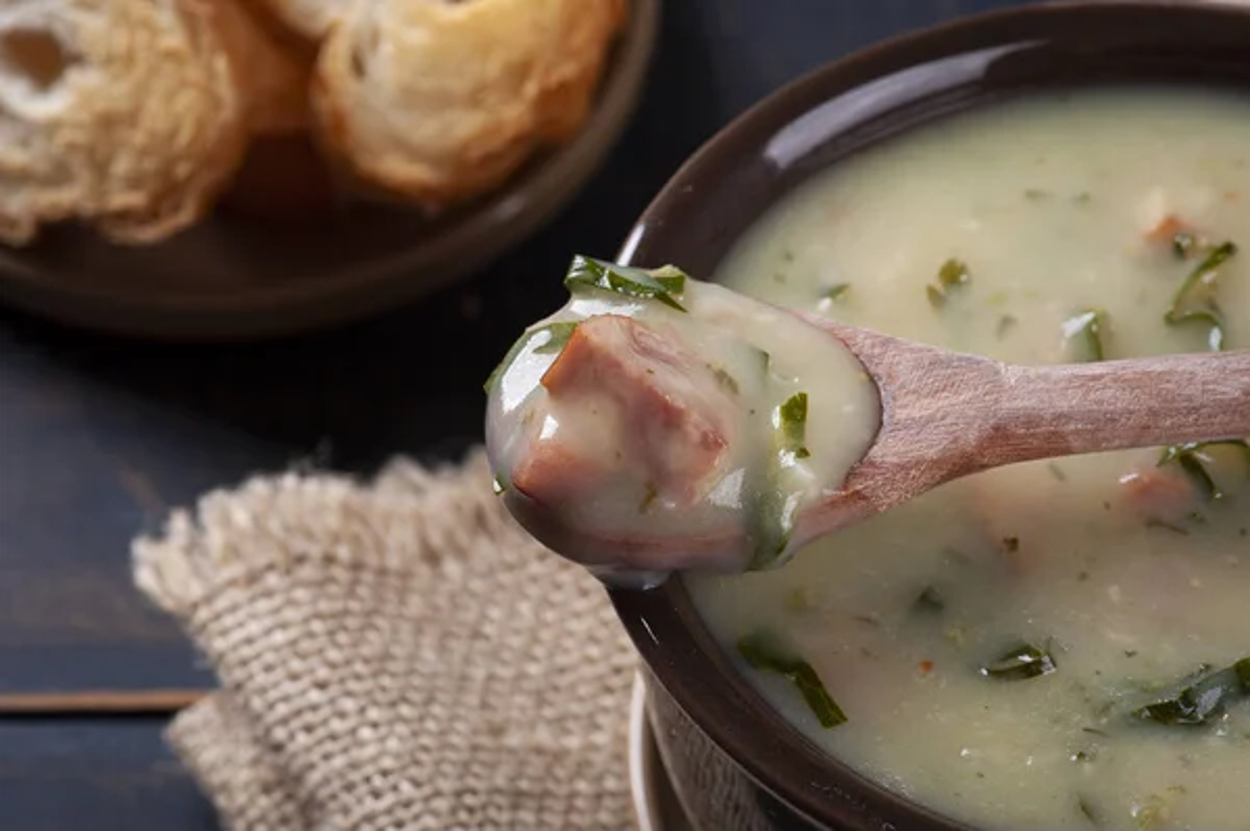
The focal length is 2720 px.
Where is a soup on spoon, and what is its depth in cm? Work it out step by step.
Pixel: (671, 423)
Opposite edges: (488, 427), (876, 419)
Apparent size = sqrt((876 - 488)**2 + (427 - 419)**2) = 388 px
Real size ~ 4.8 cm
Depth = focal length * real size / apparent size = 2720 * 4.8 / 388 = 33.6 cm
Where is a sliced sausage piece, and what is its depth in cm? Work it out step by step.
Pixel: (638, 411)
Opposite edges: (548, 407), (734, 417)
Apparent size = sqrt((734 - 548)**2 + (417 - 407)**2) = 186 px
Real size ~ 2.3 cm
Depth = focal length * real size / apparent size = 2720 * 2.3 / 186 = 33.6 cm
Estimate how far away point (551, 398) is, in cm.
32.9
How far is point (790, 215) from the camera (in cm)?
40.1
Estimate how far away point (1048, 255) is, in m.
0.394
